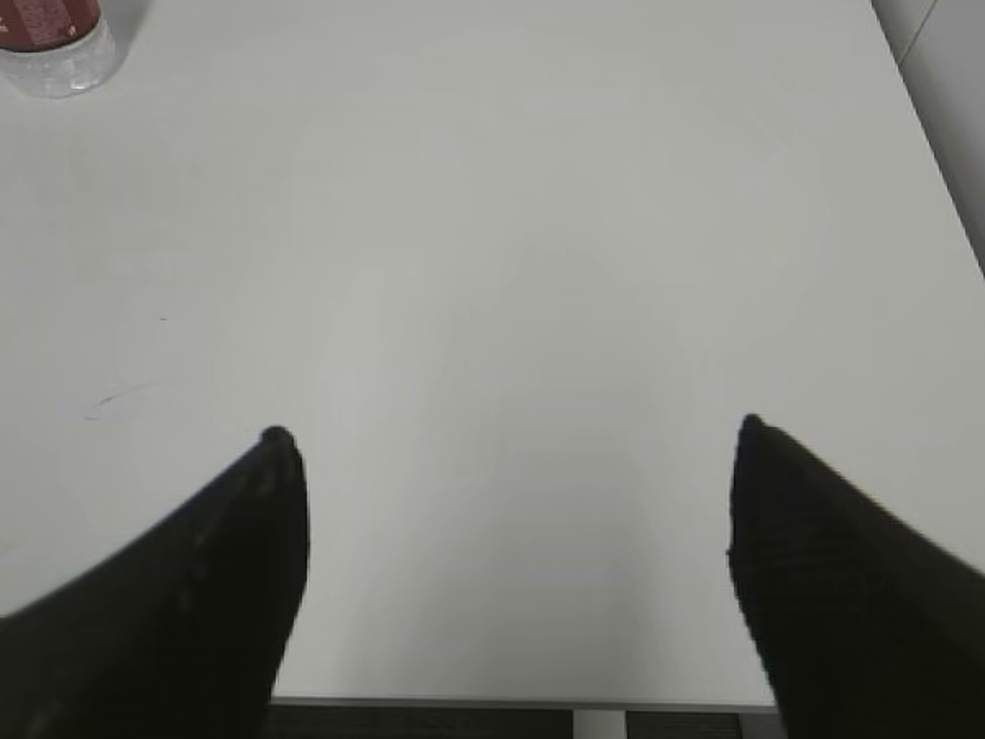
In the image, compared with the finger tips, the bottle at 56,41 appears higher.
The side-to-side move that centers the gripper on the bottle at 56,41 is 24.0 centimetres left.
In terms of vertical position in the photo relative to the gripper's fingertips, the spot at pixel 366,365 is further up.
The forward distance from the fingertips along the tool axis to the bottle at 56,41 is 36.1 centimetres.
